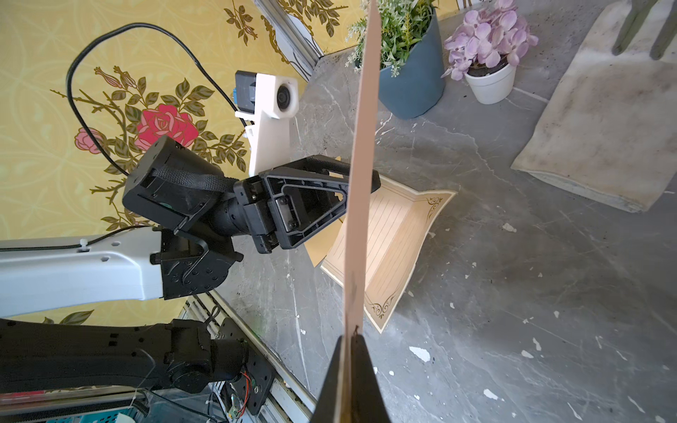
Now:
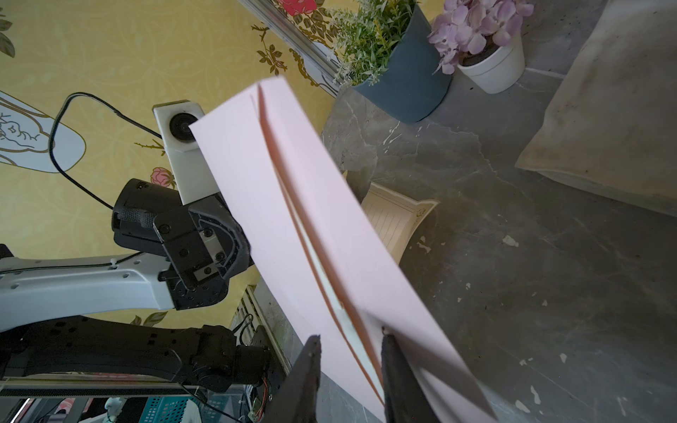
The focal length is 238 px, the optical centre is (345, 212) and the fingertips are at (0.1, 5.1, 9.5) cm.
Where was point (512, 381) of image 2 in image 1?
[517, 336]
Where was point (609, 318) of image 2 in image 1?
[588, 282]
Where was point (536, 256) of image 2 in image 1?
[531, 239]
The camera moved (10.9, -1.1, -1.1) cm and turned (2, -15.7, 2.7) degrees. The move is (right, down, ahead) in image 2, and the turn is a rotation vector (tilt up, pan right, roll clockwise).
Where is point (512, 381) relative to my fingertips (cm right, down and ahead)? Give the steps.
Match in image 1: (517, 336)
Lens distortion: small
Without the rotation = (517, 336) rotated by (-2, 15.7, -2.7) degrees = (660, 375)
Disparity in x = 660 − 512 = 148 px
Pixels from centre = 660 − 345 = 315 px
Depth = (focal length × move right − pixels from centre × move ahead) / disparity = (238 × 10.9 − 315 × (-1.1)) / 148 = (2594.2 − (-346.5)) / 148 = 2940.7 / 148 = 19.9 cm
Right of the camera ≈ 13.9 cm
Down from the camera ≈ 13.2 cm
From the fingertips = (right, down, depth) − fingertips = (13.9, 13.2, 19.9) − (0.1, 5.1, 9.5) = (13.8, 8.1, 10.4) cm
Between the fingers? no
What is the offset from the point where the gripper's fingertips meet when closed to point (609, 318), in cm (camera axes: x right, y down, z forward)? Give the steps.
Match in image 1: (588, 282)
Lens distortion: small
Without the rotation = (588, 282) rotated by (-2, 15.7, -2.7) degrees = (791, 307)
Disparity in x = 791 − 609 = 182 px
Pixels from centre = 791 − 345 = 446 px
Depth = (focal length × move right − pixels from centre × move ahead) / disparity = (238 × 10.9 − 446 × (-1.1)) / 182 = (2594.2 − (-490.6)) / 182 = 3084.8 / 182 = 16.9 cm
Right of the camera ≈ 18.8 cm
Down from the camera ≈ 7.0 cm
From the fingertips = (right, down, depth) − fingertips = (18.8, 7.0, 16.9) − (0.1, 5.1, 9.5) = (18.7, 1.9, 7.4) cm
Between the fingers? no
